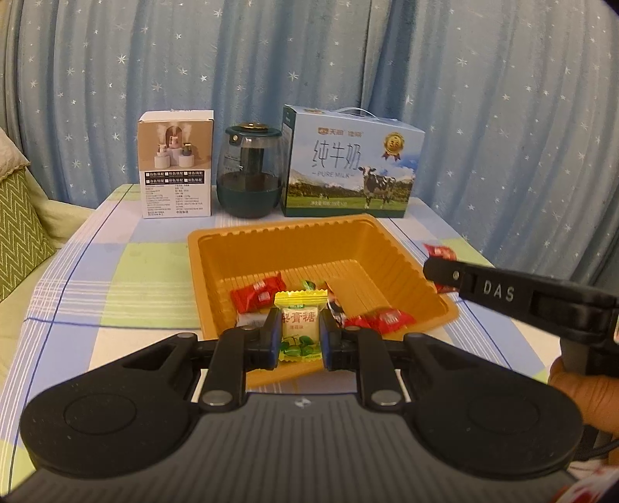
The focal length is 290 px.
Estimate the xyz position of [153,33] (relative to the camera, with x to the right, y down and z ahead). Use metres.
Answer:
(-0.433, -0.618, 0.592)

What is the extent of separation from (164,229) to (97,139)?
27.82 inches

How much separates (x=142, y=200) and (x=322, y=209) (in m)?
0.34

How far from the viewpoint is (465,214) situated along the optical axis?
81.9cm

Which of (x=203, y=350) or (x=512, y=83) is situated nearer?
(x=203, y=350)

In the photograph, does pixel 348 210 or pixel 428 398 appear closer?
pixel 428 398

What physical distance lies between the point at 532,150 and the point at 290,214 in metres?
0.84

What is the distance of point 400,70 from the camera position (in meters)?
0.62

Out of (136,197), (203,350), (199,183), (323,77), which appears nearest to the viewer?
(203,350)

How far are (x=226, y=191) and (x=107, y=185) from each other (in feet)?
2.39

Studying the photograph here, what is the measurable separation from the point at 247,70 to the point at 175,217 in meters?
0.45

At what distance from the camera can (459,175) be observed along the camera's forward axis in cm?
74.8

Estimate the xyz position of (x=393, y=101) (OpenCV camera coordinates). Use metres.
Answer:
(0.247, -0.388, 0.685)

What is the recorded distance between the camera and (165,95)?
2.293ft

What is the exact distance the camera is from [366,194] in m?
0.57

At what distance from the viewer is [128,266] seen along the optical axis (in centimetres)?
36.4

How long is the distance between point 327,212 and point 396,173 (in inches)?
6.54

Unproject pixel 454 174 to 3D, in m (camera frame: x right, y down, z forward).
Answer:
(0.447, -0.207, 0.745)

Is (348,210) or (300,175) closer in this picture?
(300,175)

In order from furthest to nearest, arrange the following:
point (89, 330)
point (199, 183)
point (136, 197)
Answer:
1. point (136, 197)
2. point (199, 183)
3. point (89, 330)

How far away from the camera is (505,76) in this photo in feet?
1.85

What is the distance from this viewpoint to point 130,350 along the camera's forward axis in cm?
25.8

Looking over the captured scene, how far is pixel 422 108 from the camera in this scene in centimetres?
66.1
